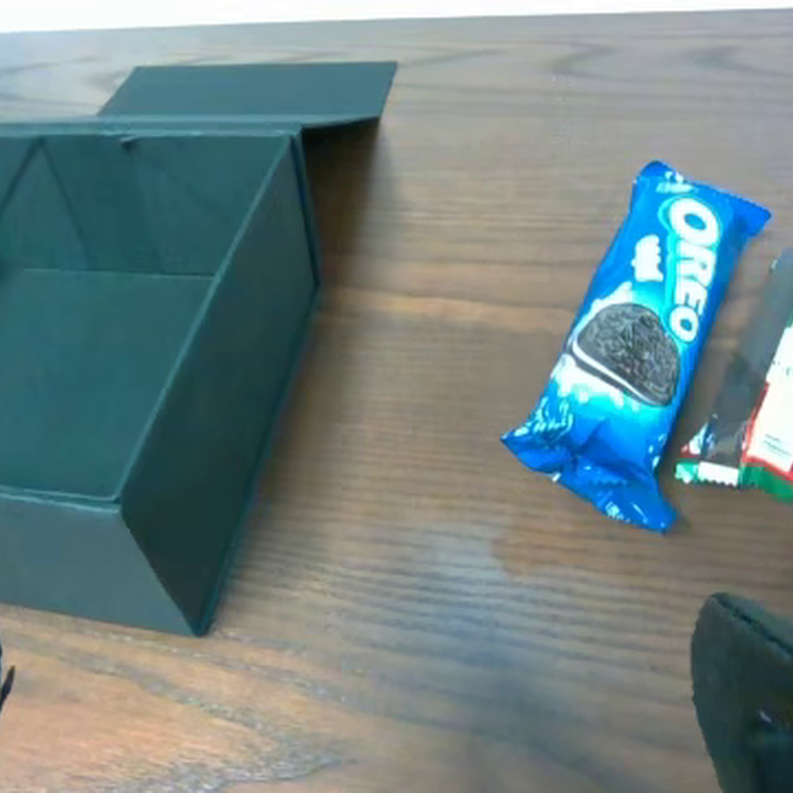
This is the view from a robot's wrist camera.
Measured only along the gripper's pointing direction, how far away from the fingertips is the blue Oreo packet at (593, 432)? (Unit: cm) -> 12.8
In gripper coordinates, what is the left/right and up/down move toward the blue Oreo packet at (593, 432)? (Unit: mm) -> right: 81 and down: 33
